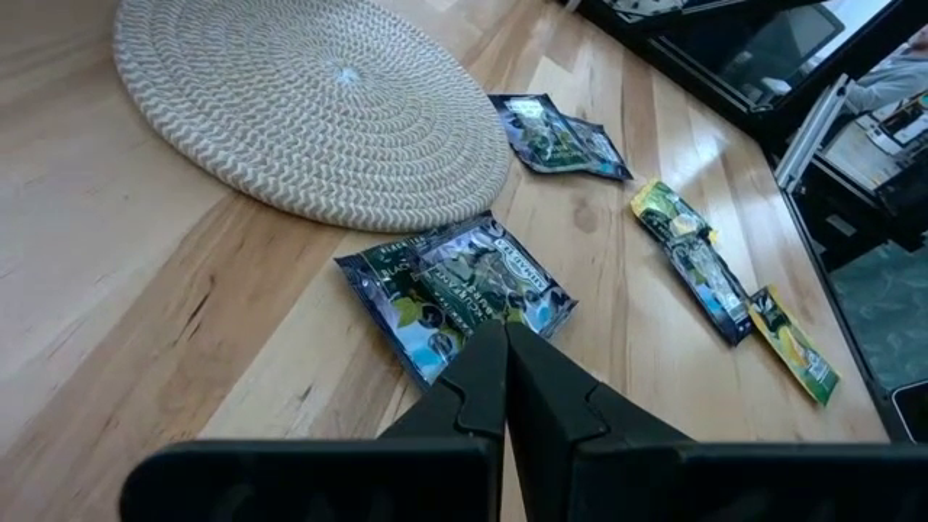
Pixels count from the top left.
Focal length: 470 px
The gap from the gripper tips to the dark blue sachet at pixel 457,292 is around 8cm.
